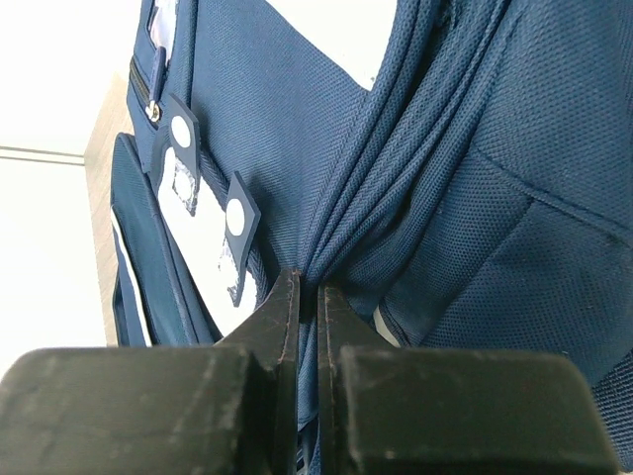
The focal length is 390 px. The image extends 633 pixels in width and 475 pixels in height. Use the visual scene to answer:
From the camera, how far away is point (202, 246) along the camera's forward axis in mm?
196

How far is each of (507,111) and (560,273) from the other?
0.129 feet

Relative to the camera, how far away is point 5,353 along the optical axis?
68.1 centimetres

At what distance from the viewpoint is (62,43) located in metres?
0.625

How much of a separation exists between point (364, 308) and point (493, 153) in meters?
0.065

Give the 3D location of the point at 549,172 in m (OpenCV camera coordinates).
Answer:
(0.050, -0.014, 0.083)

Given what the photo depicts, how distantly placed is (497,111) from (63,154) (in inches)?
39.87

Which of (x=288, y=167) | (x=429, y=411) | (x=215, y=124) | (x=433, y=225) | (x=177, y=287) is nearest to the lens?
(x=429, y=411)

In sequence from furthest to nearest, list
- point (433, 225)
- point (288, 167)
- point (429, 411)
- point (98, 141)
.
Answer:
point (98, 141) → point (288, 167) → point (433, 225) → point (429, 411)

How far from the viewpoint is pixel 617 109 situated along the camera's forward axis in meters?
0.075

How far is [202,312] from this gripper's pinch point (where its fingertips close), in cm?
9.0

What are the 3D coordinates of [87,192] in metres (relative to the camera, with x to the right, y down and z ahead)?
(-0.501, -0.097, 0.834)

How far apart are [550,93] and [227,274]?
0.454ft

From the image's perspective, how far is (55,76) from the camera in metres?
0.681

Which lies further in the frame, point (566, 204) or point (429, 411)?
point (566, 204)

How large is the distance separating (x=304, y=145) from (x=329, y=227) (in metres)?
0.033

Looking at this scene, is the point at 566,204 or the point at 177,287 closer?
the point at 566,204

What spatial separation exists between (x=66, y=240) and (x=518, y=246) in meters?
0.924

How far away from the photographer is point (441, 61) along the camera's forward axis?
89 mm

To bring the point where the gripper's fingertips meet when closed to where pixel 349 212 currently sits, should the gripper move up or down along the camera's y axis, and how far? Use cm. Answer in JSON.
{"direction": "up", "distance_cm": 2.5}

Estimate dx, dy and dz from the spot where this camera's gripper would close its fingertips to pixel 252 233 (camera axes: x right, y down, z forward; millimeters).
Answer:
(-22, -19, -4)

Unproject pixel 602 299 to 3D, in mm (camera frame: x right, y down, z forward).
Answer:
(64, 14, 86)

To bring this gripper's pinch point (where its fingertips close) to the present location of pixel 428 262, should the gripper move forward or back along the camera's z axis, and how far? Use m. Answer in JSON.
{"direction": "back", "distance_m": 0.038}

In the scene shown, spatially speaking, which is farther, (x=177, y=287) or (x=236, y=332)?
(x=177, y=287)

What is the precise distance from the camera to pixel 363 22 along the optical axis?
4.10 inches

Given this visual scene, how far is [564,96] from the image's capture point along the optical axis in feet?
0.254

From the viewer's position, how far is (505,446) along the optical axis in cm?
3.0
